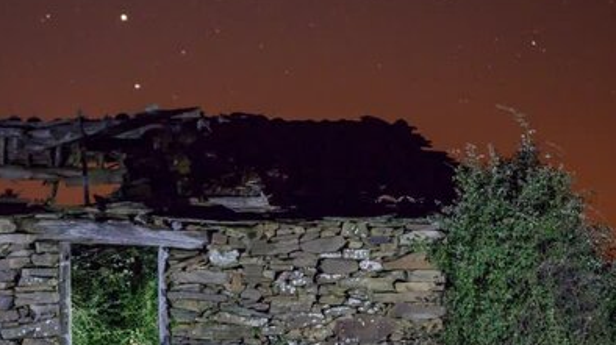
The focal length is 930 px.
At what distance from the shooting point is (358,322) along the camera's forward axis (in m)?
11.8

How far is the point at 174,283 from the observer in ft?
39.5

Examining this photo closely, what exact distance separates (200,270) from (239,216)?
942 millimetres

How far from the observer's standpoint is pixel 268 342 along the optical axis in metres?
11.8

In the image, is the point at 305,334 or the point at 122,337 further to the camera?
the point at 122,337

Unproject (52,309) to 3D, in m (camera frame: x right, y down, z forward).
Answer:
(-3.37, 1.82, 12.08)

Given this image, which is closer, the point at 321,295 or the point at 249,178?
the point at 321,295

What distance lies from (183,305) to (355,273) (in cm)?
226

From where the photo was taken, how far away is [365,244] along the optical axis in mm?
11879

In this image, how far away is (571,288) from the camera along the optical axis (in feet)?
37.9

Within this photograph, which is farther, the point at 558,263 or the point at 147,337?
the point at 147,337

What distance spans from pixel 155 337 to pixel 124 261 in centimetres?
141

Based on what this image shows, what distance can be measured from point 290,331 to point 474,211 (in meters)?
2.76

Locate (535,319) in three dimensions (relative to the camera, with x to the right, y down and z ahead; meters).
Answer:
(2.73, 1.77, 11.43)

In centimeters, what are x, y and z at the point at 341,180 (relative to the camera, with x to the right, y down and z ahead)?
(53, 12, 1480)

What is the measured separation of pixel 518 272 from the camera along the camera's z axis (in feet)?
37.7

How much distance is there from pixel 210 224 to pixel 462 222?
3.18 metres

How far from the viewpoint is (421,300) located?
11739mm

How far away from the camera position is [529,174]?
11.9m

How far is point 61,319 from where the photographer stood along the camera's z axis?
12134 millimetres

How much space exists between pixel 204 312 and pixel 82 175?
3138 mm
